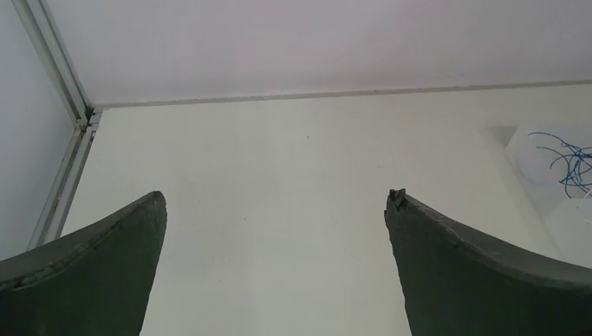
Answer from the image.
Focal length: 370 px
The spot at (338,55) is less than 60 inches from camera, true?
Yes.
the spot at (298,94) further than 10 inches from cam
Yes.
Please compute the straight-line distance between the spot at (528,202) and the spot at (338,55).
About 14.7 inches.
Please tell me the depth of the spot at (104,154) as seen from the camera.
Depth: 22.1 inches.
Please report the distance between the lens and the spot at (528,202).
The camera is 21.4 inches from the spot at (528,202).
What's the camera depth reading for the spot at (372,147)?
Roughly 23.7 inches from the viewpoint.
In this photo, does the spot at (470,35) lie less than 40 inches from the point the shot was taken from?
Yes.
